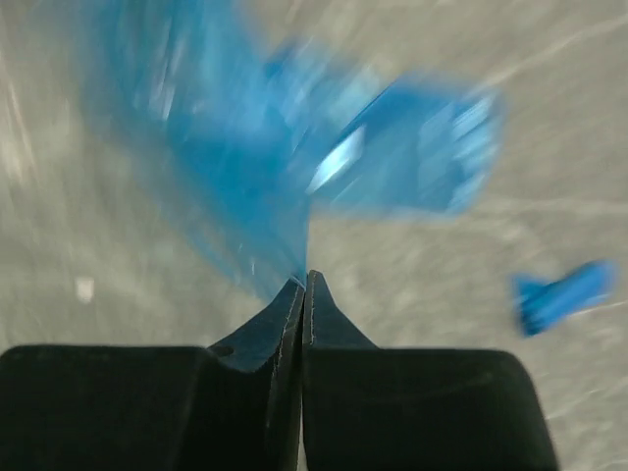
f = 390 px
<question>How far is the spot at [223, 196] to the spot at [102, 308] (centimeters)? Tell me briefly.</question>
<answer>A string stretched from the spot at [223, 196] to the spot at [102, 308] would measure 10 cm.</answer>
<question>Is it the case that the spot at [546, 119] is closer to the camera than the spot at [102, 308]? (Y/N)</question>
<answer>N.</answer>
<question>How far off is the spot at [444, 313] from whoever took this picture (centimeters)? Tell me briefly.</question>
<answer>The camera sees the spot at [444, 313] at a depth of 34 cm.</answer>
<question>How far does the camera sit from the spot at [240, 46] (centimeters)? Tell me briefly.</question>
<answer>From the lens, the spot at [240, 46] is about 26 cm away.</answer>
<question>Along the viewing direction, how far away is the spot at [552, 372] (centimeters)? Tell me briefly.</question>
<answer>From the lens, the spot at [552, 372] is about 40 cm away.</answer>
